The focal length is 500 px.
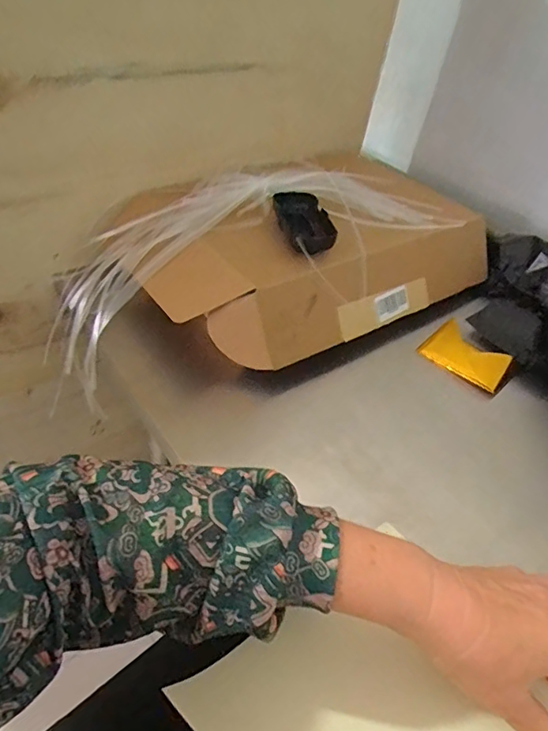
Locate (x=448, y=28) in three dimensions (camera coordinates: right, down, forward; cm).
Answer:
(25.1, -48.6, 72.6)

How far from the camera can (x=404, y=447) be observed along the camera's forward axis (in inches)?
18.63

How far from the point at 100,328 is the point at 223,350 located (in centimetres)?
14.7

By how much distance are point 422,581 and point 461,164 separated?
0.680 m

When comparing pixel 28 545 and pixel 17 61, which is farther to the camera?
pixel 17 61

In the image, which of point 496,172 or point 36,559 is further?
point 496,172

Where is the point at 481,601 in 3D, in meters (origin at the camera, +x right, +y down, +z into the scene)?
(0.116, 0.132, 0.283)

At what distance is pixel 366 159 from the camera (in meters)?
0.859

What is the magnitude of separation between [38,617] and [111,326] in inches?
13.65

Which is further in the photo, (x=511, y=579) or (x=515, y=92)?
(x=515, y=92)

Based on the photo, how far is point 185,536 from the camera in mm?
276

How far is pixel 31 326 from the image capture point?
0.651 metres

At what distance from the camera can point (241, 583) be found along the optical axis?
0.886ft

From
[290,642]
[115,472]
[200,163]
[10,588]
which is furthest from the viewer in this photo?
[200,163]

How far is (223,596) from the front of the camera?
0.273 m

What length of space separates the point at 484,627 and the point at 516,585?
0.047 metres

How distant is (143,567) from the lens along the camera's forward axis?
0.269 meters

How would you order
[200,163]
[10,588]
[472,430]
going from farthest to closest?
1. [200,163]
2. [472,430]
3. [10,588]

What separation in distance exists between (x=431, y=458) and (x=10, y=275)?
1.683 feet

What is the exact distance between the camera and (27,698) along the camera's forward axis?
26.8 centimetres

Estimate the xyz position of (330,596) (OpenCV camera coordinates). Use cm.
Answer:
(3.1, 12.5, 27.3)

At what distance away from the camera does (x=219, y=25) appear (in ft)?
1.801

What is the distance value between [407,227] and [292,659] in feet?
1.513
